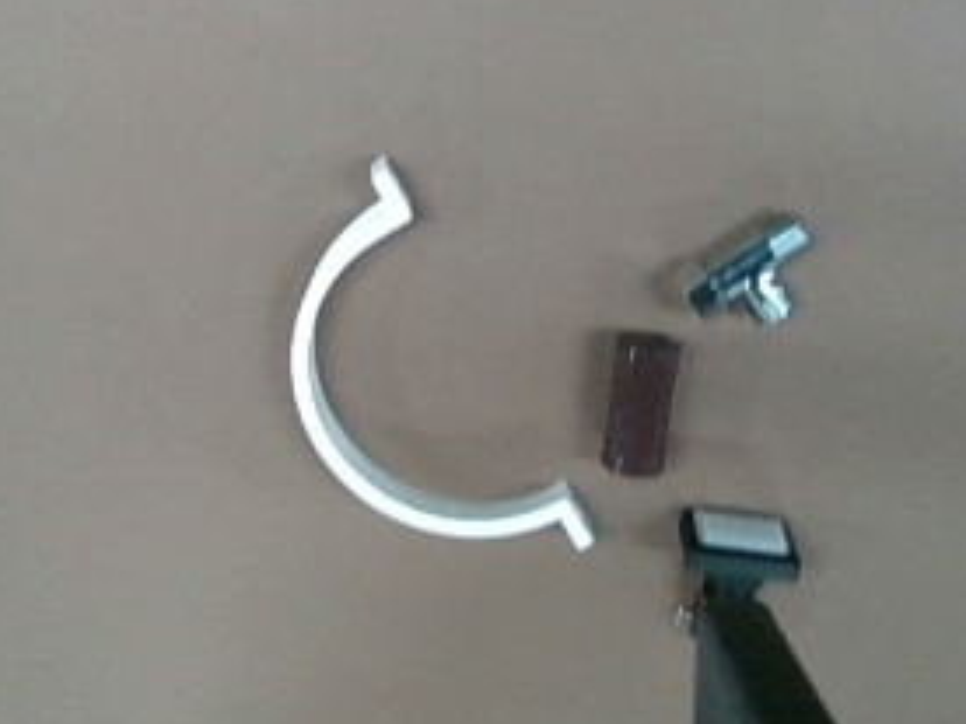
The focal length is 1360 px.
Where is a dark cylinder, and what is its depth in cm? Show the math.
Position in the image: (645, 358)
Edges: (632, 472), (649, 333)
Span in pixels = √((649 − 632)² + (472 − 333)²) = 140 px
Physical span ≈ 6.4 cm
Distance = focal length × physical span ÷ span in pixels = 1360 × 6.4 ÷ 140 = 62.2 cm
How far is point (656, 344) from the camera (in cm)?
60.2
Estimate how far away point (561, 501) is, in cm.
62.1
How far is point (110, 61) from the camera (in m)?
0.62
